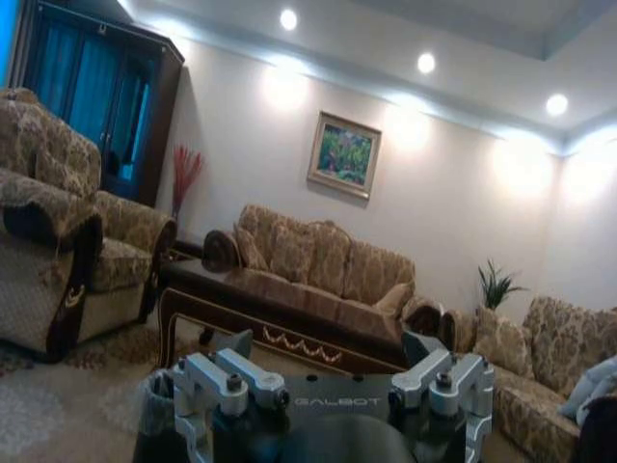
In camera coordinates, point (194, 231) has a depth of 3.79 m.
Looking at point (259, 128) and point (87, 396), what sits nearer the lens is point (87, 396).
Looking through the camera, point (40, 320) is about 1.55 m away.
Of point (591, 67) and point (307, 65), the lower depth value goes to point (591, 67).
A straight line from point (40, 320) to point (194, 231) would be 2.27 m long.
